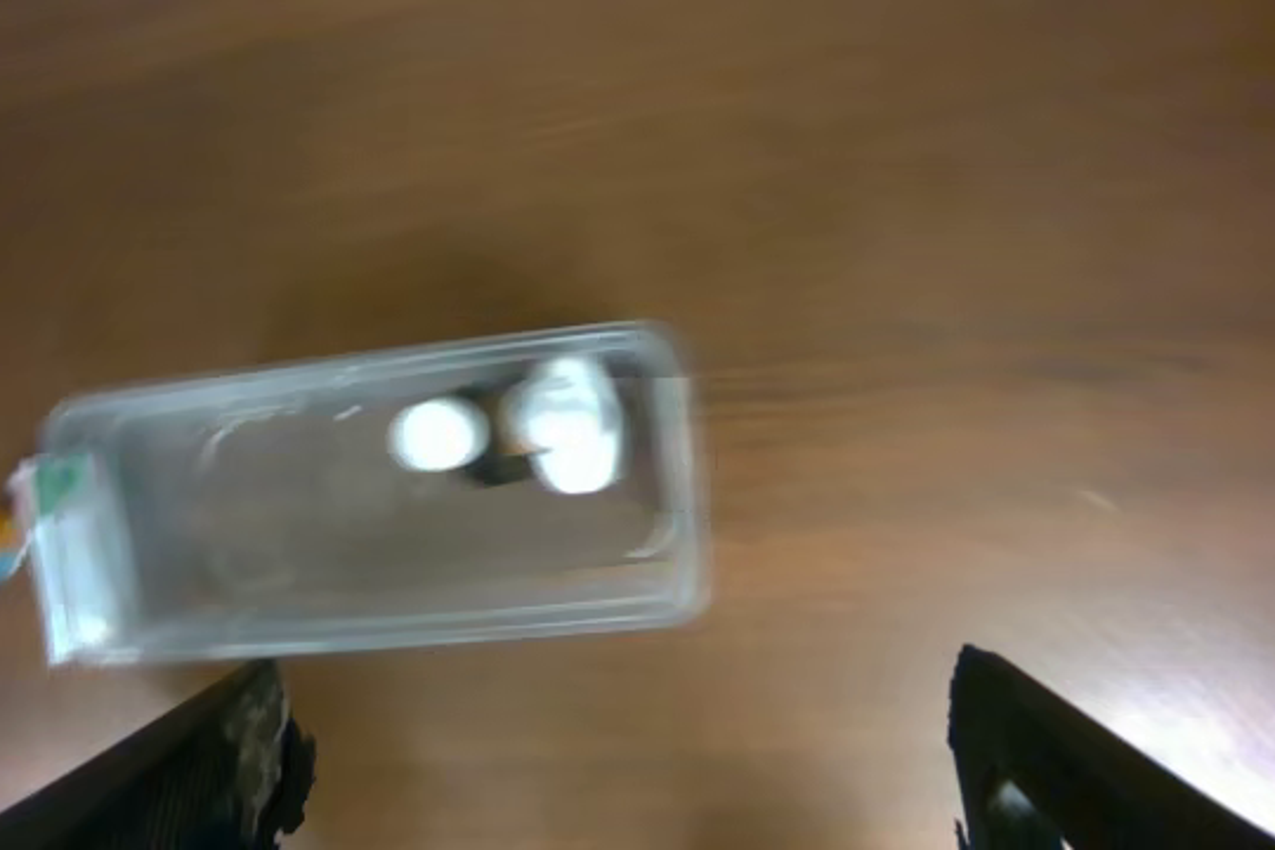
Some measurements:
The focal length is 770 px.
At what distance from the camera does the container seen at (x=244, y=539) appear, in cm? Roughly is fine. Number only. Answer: 47
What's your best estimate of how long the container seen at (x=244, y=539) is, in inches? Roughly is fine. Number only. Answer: 16
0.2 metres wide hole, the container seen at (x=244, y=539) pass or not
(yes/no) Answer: yes
